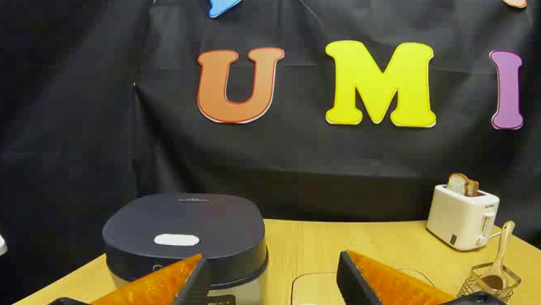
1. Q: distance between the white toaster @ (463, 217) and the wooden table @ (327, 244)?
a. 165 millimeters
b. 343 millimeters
b.
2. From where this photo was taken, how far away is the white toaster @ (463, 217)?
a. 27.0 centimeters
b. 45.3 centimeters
b.
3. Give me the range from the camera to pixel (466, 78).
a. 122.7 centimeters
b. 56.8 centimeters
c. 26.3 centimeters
b.
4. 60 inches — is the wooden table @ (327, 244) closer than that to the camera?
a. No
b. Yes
b.
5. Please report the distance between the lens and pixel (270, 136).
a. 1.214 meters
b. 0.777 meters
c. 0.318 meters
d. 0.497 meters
b.
